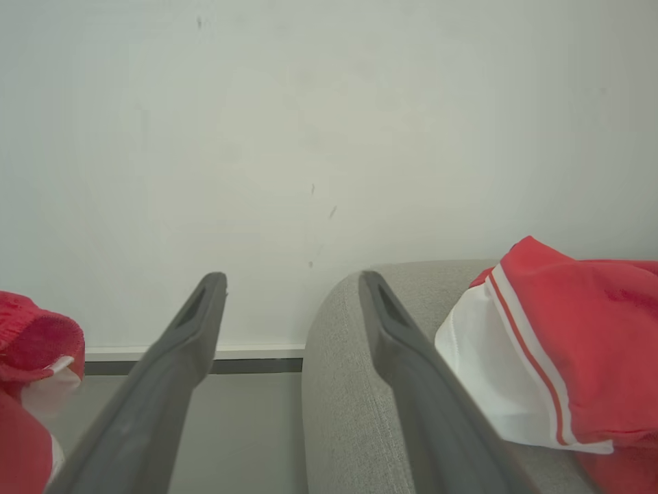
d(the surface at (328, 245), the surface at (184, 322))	462 mm
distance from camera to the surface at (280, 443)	524 mm
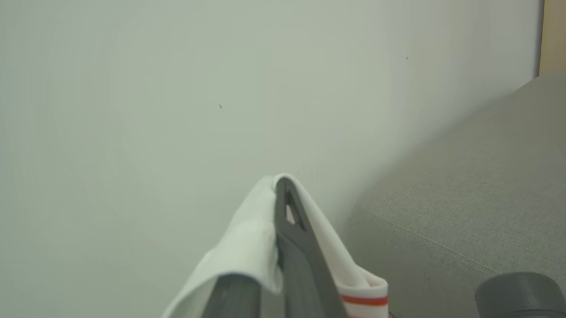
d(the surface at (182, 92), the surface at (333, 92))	360 mm
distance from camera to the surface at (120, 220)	502 mm
